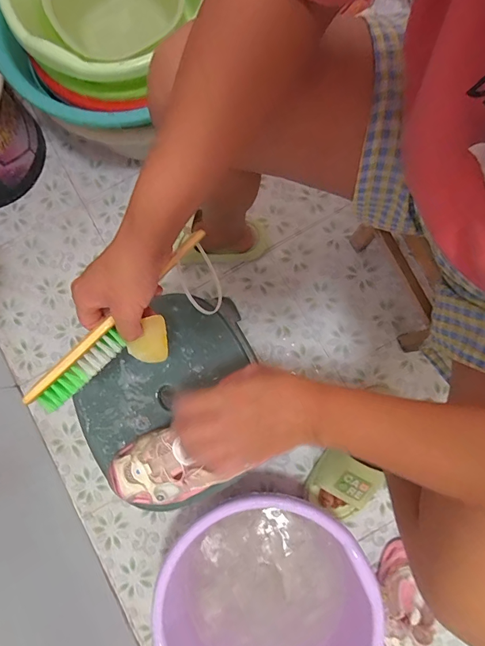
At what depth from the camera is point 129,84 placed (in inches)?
24.90

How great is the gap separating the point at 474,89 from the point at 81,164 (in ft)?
2.83

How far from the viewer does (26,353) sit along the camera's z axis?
0.81m

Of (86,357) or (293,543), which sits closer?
(86,357)

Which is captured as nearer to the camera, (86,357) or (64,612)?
(86,357)

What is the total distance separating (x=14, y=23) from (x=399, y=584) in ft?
3.68

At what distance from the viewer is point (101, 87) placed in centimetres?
63.9

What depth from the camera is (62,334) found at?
81.2 cm

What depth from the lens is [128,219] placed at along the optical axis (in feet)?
0.91

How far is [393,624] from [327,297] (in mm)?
614

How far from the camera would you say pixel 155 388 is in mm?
505

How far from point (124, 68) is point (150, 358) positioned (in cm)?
50.3

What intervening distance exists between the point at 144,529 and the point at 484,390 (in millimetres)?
671

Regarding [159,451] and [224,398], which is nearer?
[224,398]

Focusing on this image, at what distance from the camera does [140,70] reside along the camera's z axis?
0.60 meters

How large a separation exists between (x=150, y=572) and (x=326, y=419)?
651 mm

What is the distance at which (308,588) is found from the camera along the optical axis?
26.12 inches

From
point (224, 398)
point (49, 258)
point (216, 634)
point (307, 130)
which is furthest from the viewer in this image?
point (49, 258)

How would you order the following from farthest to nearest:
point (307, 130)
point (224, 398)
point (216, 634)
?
point (216, 634) > point (307, 130) > point (224, 398)

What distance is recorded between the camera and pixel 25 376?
0.80 m

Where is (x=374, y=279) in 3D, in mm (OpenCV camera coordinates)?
(286, -94, 804)

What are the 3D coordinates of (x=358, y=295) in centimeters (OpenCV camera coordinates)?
(25.2, -5.9, 80.3)

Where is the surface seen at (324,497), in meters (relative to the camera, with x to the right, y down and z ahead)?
(0.158, 0.335, 0.712)
